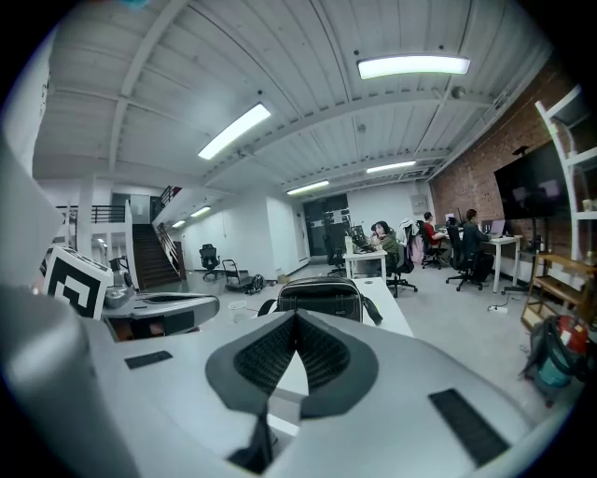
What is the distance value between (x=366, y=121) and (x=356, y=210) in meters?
3.012

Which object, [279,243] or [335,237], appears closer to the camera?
[279,243]

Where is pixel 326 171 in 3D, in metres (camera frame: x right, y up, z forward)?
(0.770, 1.914, 3.493)

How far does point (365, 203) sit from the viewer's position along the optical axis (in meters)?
4.353

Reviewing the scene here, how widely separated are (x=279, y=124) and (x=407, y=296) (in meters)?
3.231

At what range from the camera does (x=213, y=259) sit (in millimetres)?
3843

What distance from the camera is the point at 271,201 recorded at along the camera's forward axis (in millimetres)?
3728

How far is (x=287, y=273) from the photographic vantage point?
3985mm

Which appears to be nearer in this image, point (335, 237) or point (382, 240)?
point (382, 240)

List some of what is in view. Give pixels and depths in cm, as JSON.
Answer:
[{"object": "bag", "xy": [320, 291], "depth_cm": 38.5}]

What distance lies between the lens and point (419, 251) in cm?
172.6

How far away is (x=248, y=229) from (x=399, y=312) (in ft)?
12.682

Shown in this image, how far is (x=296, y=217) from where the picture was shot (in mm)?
4856

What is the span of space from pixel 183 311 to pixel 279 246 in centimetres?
369.8

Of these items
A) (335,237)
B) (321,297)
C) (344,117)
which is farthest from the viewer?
(335,237)

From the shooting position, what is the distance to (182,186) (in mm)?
2408

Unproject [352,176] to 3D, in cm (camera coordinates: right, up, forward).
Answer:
(163.9, 200.3, 390.0)

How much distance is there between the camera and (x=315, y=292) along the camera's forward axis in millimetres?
388
